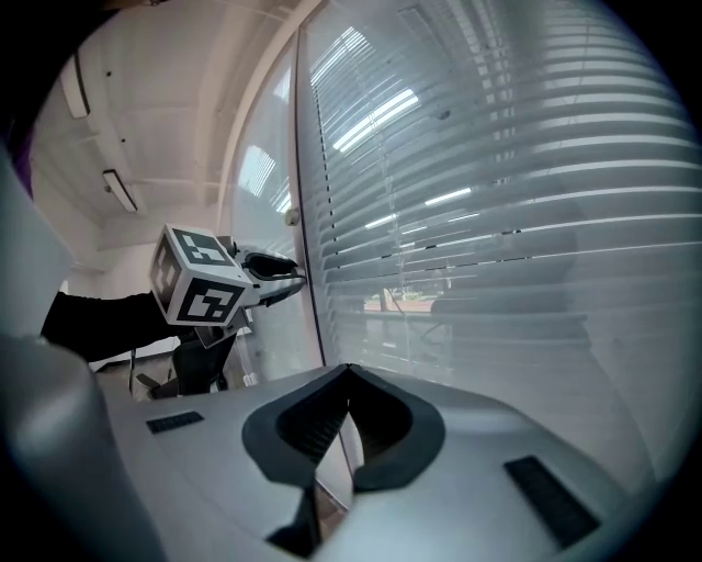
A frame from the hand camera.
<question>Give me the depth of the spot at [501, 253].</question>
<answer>10.5 centimeters.</answer>
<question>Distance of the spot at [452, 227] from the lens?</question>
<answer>13.3 centimeters.</answer>
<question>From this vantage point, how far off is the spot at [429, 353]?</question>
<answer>16.3 centimeters.</answer>
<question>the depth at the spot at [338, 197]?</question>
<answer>23.1 centimeters.</answer>
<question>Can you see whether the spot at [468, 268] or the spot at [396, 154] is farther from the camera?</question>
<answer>The spot at [396, 154].</answer>
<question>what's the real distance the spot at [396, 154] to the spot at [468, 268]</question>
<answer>14.6 centimeters.</answer>
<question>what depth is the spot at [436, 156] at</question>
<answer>12.8 centimeters.</answer>
